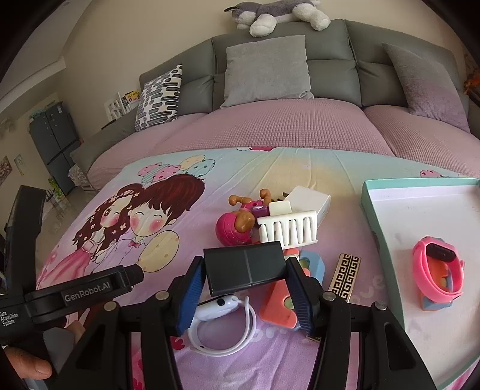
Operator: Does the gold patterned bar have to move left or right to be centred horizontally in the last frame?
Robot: left
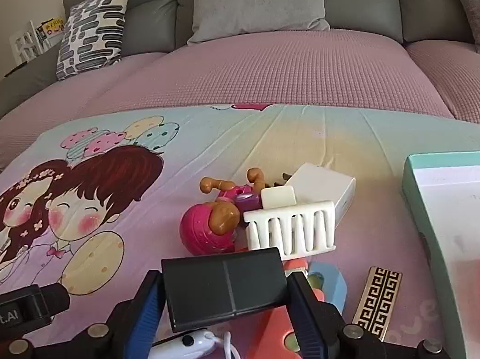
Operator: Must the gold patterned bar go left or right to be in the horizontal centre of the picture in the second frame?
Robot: left
